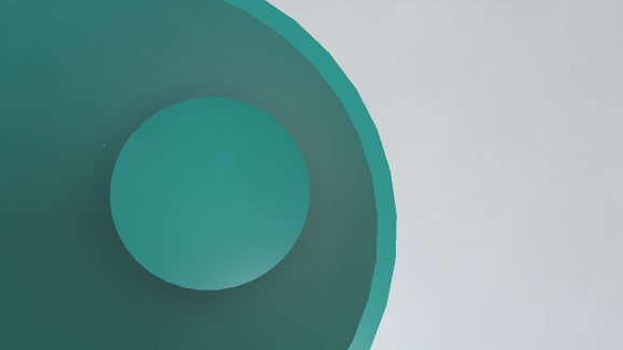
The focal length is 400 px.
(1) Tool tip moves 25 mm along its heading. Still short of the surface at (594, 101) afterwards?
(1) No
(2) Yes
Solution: 2
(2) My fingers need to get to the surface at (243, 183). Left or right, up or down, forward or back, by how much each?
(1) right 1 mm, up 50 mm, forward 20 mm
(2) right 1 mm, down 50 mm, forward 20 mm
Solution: 1
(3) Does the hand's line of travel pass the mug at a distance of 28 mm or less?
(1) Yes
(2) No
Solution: 2
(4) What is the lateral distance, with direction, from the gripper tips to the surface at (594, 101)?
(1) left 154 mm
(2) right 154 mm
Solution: 2
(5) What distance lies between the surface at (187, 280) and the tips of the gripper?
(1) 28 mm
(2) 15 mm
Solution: 1
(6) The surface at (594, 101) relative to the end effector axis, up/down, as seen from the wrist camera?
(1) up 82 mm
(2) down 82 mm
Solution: 1
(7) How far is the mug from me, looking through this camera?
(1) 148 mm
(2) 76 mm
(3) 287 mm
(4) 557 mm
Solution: 1
